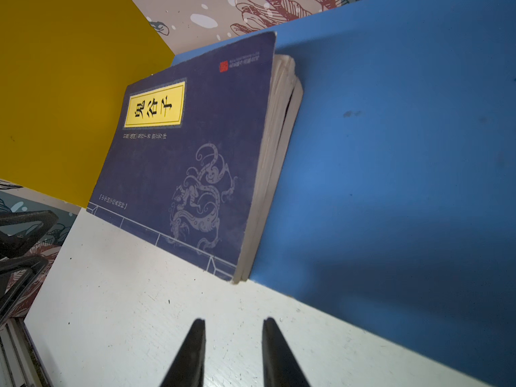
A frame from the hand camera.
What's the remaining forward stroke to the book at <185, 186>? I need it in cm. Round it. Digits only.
8

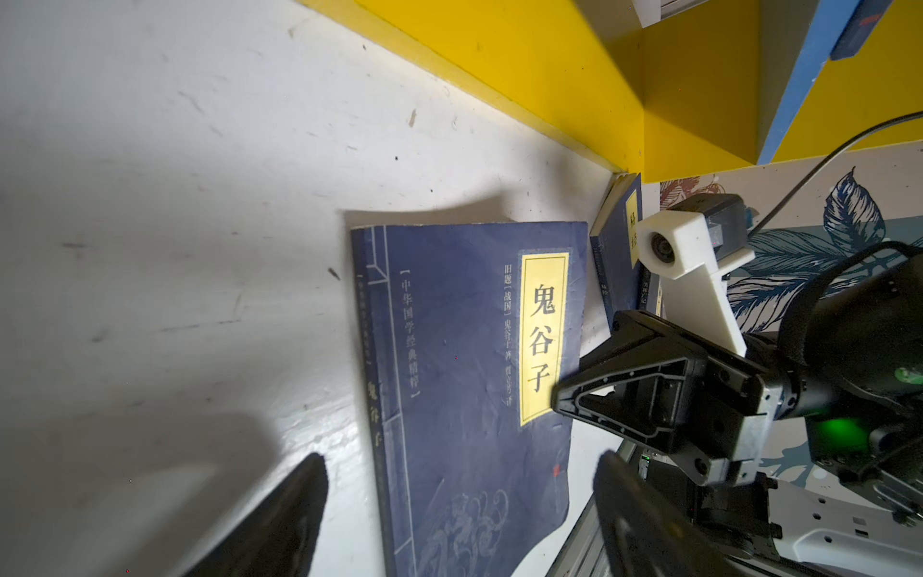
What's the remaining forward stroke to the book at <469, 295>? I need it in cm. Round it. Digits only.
6

